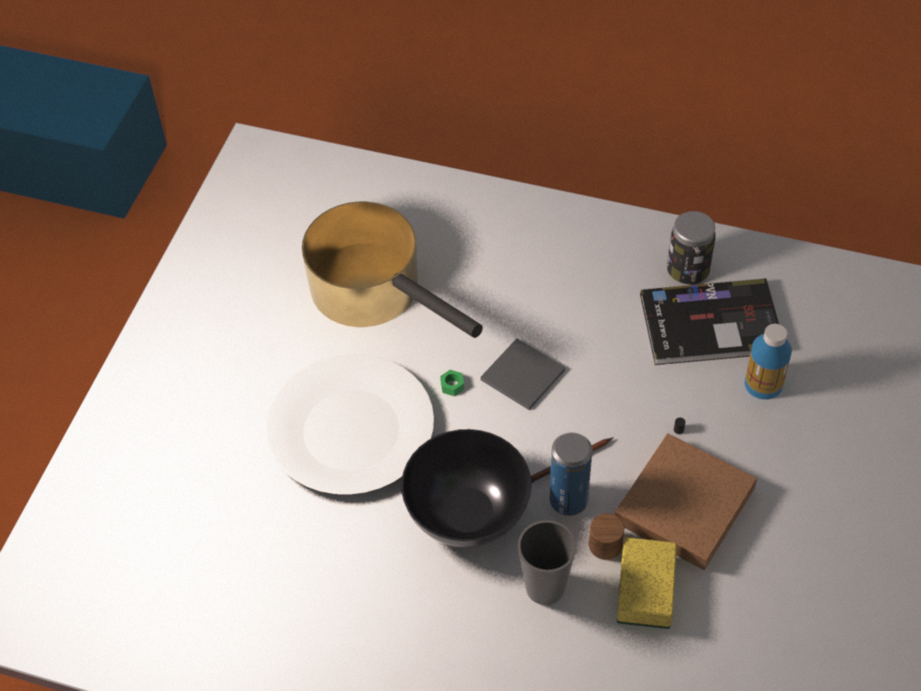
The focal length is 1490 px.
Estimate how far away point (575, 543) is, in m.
1.884
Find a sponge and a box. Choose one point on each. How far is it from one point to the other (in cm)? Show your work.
Sponge: pixel (647, 583), depth ≈ 192.9 cm
Box: pixel (686, 500), depth ≈ 201.3 cm
Difference across the image ≈ 11.7 cm
Depth difference = 201.3 - 192.9 = 8.4 cm
Distance = √(difference across the image² + depth difference²) = √(11.7² + 8.4²) = 14.4 cm
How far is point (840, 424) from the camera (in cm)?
211.4
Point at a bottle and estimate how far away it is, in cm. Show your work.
Pixel: (768, 363)
Edges: (750, 356), (787, 366)
Size in the image = √((787 - 750)² + (366 - 356)²) = 38 px
Actual size ≈ 5.2 cm
Depth = focal length · actual size / size in the image = 1490 · 5.2 / 38 = 203.9 cm
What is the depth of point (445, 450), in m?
2.052
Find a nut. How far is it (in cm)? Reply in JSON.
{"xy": [452, 377], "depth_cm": 216.9}
